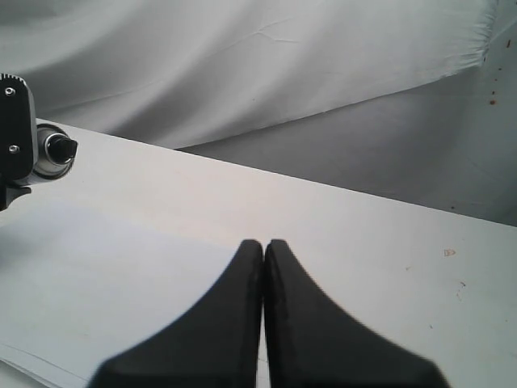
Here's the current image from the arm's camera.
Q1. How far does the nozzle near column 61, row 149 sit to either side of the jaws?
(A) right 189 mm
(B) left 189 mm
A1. (B)

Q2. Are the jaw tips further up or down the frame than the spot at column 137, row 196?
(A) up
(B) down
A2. (B)

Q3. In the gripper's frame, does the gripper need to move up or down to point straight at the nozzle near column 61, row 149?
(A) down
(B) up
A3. (A)

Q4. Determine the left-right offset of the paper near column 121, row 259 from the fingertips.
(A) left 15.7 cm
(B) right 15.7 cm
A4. (A)

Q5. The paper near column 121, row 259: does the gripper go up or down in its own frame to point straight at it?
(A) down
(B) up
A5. (A)

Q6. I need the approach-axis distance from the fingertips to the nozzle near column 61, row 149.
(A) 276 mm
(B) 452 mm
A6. (A)

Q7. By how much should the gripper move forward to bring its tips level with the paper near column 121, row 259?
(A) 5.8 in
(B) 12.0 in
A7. (B)

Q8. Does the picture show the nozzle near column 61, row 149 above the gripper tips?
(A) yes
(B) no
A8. (A)

